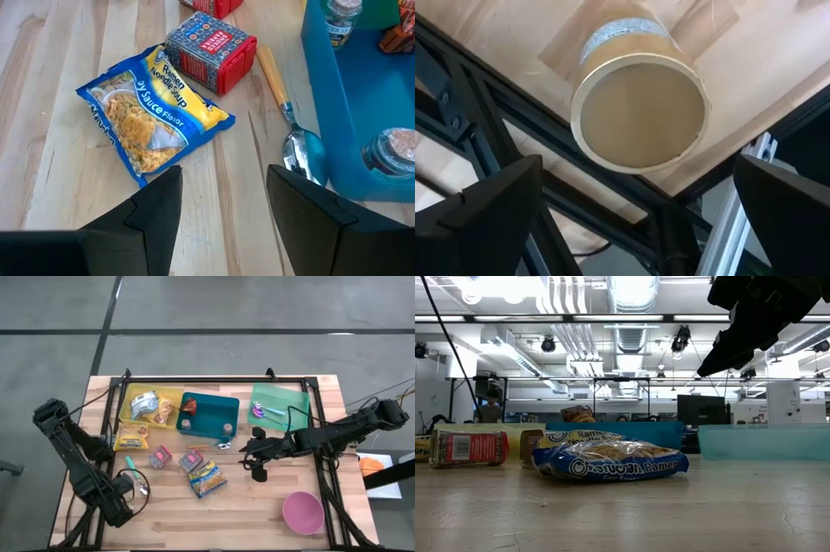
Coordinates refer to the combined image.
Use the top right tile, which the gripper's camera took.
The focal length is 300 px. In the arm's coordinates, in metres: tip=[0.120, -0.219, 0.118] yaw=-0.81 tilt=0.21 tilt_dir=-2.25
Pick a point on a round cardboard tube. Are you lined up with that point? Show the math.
Round cardboard tube: at (637, 89)
Where the gripper would land: (636, 135)
Error right in the picture ≈ -0.001 m
Error up in the picture ≈ 0.021 m
Picture right, in the arm's axes = (cos(yaw), sin(yaw)) = (cos(-0.81), sin(-0.81)) = (0.689, -0.724)
Picture up, in the arm's axes = (-sin(yaw), cos(yaw)) = (0.724, 0.689)
Move = error right × picture right + error up × picture up = -0.001 × (0.689, -0.724) + 0.021 × (0.724, 0.689) = (0.015, 0.015) m
New position = tip + move = (0.120, -0.219) + (0.015, 0.015) = (0.135, -0.204) m
Length of the move = √(0.015² + 0.015²) = 0.021 m
Lined up (within 0.02 m)? 0.021 ≥ 0.02, so no
